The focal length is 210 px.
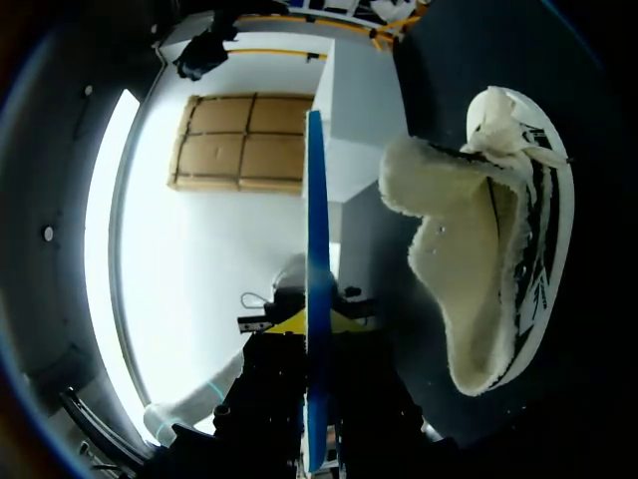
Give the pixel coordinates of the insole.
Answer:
(316, 250)

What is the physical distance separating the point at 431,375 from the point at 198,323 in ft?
5.368

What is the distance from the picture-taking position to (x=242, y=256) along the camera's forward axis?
141.7 centimetres

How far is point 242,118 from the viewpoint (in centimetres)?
131.9

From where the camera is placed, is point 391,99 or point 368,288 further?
point 368,288

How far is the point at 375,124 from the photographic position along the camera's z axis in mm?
303

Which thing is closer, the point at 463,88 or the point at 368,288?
the point at 463,88

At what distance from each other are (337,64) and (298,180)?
3.561 ft

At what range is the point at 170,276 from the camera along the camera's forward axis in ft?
4.298

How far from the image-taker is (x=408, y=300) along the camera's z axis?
29.7cm

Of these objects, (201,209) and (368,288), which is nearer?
(368,288)

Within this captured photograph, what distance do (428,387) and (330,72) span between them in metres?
0.655

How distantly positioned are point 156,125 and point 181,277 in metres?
1.389

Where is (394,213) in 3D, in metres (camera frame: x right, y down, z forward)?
(0.135, -0.042, 0.366)

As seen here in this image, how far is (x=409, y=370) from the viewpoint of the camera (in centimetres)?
25.5

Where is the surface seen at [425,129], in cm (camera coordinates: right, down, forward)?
(16.2, -16.4, 26.6)

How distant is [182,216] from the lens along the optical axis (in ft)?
4.403

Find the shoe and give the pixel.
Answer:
(478, 250)

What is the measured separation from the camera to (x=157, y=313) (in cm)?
126.6
